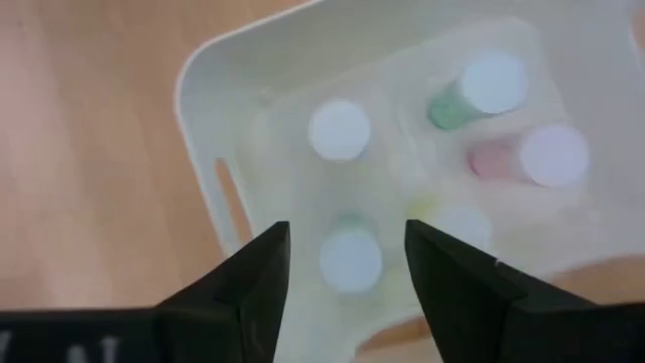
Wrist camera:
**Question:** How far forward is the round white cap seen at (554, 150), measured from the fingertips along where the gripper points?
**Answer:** 0.031 meters

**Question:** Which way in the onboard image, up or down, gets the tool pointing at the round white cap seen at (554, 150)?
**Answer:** Up

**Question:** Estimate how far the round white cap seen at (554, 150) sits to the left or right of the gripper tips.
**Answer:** 0.084 meters to the right

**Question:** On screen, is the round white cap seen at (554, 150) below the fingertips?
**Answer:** No

